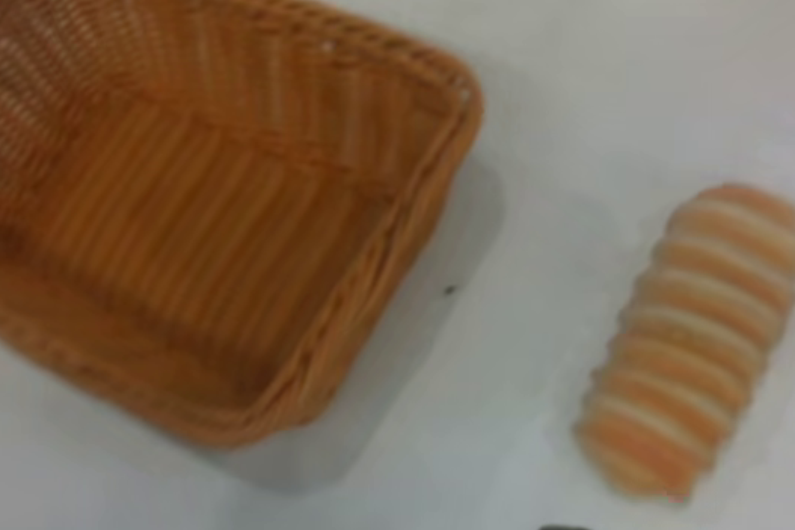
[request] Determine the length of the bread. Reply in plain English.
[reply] At its longest, the bread measures roughly 150 mm.
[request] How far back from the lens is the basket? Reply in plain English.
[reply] The distance from the camera to the basket comes out to 365 mm.
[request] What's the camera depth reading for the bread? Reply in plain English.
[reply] From the viewpoint of this photo, the bread is 382 mm away.
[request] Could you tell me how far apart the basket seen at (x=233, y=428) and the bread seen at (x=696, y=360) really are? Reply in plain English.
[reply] Going straight from the basket to the bread covers 192 mm.
